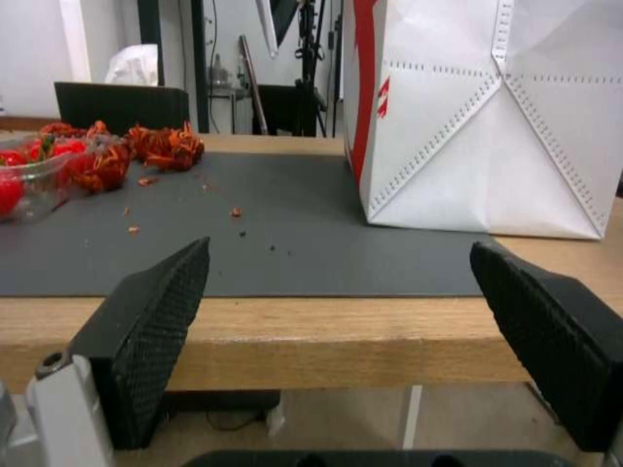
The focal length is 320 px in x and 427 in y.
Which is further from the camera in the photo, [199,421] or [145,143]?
[199,421]

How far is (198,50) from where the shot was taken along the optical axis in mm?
1243

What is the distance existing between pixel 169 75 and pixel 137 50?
15.39 inches

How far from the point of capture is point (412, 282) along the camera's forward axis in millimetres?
176

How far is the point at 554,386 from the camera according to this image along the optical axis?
0.082 metres

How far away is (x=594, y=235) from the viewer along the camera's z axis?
24.0 cm

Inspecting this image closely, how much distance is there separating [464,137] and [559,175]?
74 millimetres

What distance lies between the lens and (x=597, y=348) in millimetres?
70

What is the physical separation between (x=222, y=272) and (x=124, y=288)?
9.7 cm

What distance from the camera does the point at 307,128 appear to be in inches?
87.65

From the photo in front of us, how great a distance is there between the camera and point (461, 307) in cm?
15.9

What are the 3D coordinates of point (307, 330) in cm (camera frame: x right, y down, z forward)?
(-0.3, 3.2, 14.0)

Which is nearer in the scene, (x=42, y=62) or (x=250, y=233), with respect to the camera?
(x=250, y=233)

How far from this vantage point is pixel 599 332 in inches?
2.87

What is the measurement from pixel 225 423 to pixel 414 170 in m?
1.059

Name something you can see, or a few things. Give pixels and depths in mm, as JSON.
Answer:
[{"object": "bag", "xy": [493, 117], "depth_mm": 228}]

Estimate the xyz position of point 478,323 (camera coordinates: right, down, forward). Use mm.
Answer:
(77, 31, 148)

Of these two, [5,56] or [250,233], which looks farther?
[5,56]
